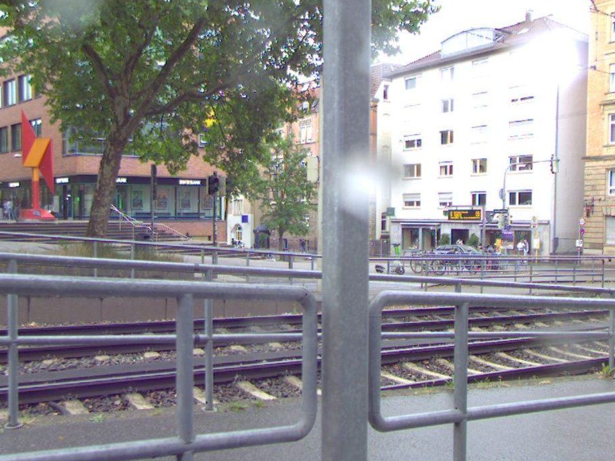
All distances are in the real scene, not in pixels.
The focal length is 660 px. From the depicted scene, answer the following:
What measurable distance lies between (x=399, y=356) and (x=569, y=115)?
172ft

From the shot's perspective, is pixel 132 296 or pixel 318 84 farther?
pixel 132 296

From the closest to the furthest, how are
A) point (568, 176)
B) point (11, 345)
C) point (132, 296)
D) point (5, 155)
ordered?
point (11, 345)
point (132, 296)
point (5, 155)
point (568, 176)

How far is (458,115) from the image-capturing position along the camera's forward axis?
201 ft

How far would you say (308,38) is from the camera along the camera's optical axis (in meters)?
2.10

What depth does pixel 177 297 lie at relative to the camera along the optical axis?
1173 cm

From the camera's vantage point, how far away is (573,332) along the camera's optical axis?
38.9 feet

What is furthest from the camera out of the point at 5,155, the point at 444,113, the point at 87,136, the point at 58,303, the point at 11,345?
the point at 444,113

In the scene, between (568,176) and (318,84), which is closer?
(318,84)

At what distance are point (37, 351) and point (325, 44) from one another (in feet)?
22.7

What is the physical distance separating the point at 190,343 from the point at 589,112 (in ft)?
162

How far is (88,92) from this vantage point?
902 inches

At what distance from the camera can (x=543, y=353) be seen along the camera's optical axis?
1015 cm

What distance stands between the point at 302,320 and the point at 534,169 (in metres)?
47.5

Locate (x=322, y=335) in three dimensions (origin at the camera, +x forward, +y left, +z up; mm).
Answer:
(10350, -208, -1577)

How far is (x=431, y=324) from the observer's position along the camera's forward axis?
39.2ft

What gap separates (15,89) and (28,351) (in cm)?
4400

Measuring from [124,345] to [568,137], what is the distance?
54185mm

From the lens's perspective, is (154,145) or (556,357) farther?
(154,145)

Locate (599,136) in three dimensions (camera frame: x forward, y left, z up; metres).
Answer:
(51.08, -21.48, 6.71)

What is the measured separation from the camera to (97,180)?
18.4 metres

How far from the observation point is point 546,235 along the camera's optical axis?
54.8 meters

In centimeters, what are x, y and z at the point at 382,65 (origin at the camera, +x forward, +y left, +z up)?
(215, -23, 51)
